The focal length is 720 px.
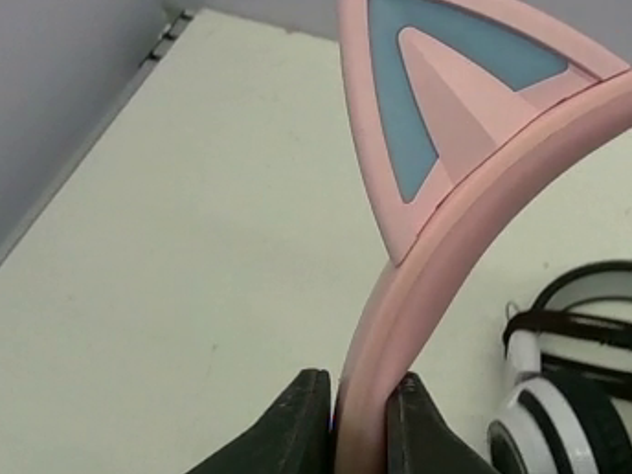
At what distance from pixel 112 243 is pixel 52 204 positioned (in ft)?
0.214

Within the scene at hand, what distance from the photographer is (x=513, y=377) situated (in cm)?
39.5

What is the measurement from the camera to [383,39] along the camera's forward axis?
0.123m

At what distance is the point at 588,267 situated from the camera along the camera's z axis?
1.476 ft

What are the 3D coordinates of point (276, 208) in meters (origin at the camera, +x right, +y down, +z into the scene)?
(-0.028, -0.020, 0.543)

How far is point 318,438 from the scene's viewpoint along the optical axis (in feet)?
0.386

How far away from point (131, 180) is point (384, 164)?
47.5 cm

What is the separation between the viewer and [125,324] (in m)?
0.495

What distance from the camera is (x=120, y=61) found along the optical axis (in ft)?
2.198

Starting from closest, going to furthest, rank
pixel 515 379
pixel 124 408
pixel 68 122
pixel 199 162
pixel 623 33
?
1. pixel 515 379
2. pixel 124 408
3. pixel 623 33
4. pixel 199 162
5. pixel 68 122

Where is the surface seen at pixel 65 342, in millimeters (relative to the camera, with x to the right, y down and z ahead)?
(-167, 71, 492)

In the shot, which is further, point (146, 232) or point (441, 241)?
point (146, 232)

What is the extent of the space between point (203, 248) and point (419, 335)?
41.7cm

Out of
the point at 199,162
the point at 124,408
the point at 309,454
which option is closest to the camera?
the point at 309,454

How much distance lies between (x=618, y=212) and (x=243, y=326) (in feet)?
0.930

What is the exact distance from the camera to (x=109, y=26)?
0.649 metres

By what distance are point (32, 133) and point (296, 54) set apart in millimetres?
225

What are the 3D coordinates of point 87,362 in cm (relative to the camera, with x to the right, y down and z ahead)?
(-14.9, 8.3, 48.0)

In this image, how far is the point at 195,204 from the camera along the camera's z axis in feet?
1.810

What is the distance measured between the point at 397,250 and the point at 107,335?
1.332ft

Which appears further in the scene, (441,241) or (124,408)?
(124,408)

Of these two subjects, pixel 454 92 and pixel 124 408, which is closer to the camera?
pixel 454 92

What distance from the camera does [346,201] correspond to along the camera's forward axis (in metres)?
0.542
